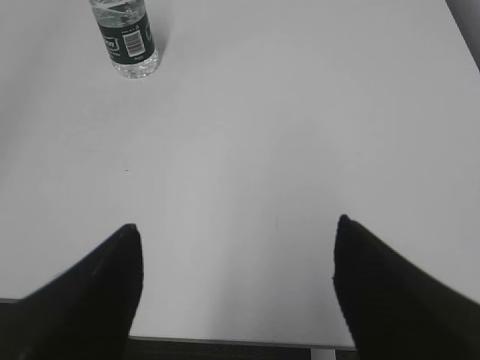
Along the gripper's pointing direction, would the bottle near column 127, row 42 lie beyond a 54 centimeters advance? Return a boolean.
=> False
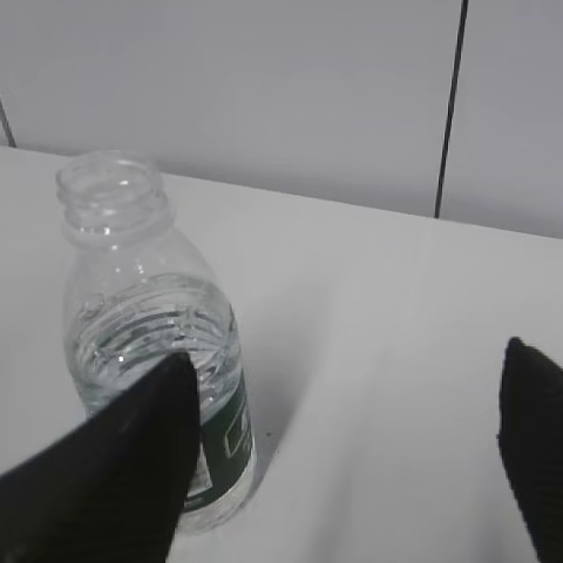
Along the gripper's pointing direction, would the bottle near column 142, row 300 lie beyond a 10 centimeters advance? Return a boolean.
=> False
